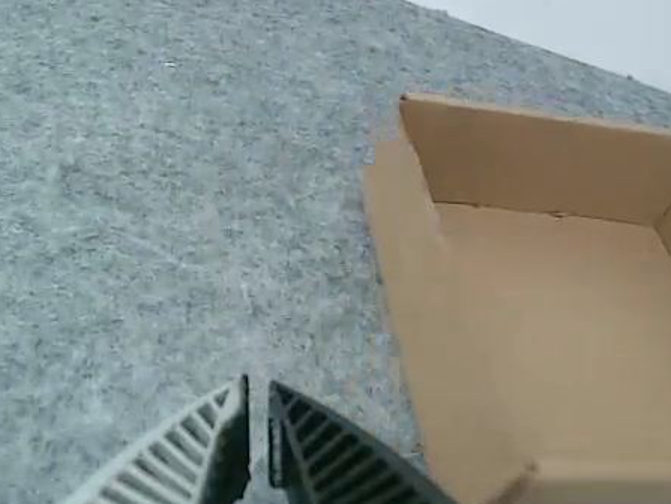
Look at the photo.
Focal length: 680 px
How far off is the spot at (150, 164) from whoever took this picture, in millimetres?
Roughly 317 mm from the viewpoint.
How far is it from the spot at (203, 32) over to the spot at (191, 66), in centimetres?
Best guess: 3.4 cm.
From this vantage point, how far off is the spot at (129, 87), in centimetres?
The depth is 34.6 cm.
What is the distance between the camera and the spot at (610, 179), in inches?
The camera is 14.4 in from the spot at (610, 179).
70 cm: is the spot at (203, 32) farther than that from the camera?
nope
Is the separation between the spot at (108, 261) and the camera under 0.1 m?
nope
